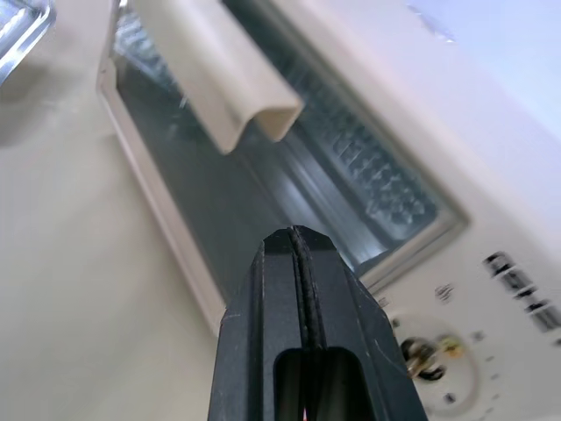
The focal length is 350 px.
- Depth to the surface at (x=316, y=309), please.
- 6.4 cm
- Of the surface at (x=215, y=284) and the surface at (x=280, y=101), which has the smaller depth?
- The surface at (x=280, y=101)
- What's the z-distance of the surface at (x=500, y=310) from the camera?
- 10.9 cm
- I'd like to know the distance between the surface at (x=224, y=47) and the surface at (x=471, y=195).
- 9.6 cm
